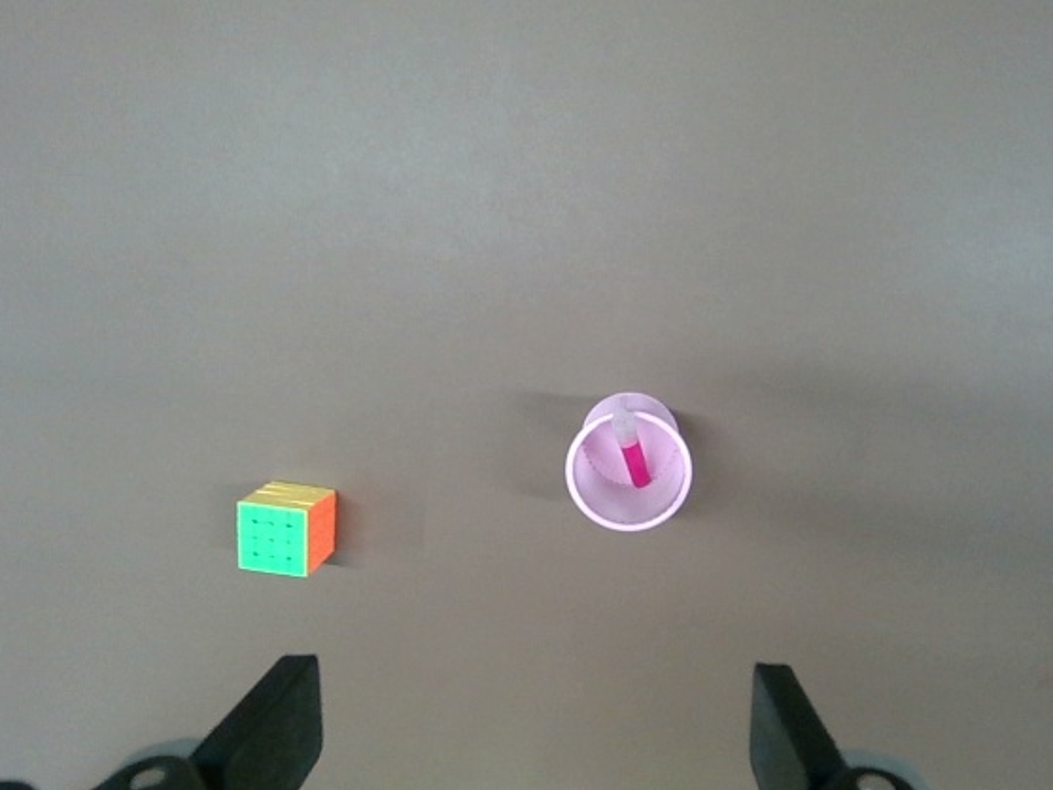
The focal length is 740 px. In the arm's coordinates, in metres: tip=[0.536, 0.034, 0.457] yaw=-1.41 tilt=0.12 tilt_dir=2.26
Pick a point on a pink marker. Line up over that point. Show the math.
Pink marker: pixel (624, 422)
Where the gripper would land: (621, 442)
Offset right in the picture ≈ 0.003 m
Offset up in the picture ≈ 0.015 m
Picture right, in the arm's axes = (cos(yaw), sin(yaw)) = (cos(-1.41), sin(-1.41)) = (0.160, -0.987)
Picture up, in the arm's axes = (-sin(yaw), cos(yaw)) = (0.987, 0.160)
Move = offset right × picture right + offset up × picture up = 0.003 × (0.160, -0.987) + 0.015 × (0.987, 0.160) = (0.015, -0.001) m
New position = tip + move = (0.536, 0.034) + (0.015, -0.001) = (0.551, 0.033) m
Length of the move = √(0.015² + (-0.001)²) = 0.015 m
Lined up before the move (within 0.02 m)? 0.015 < 0.02, so yes
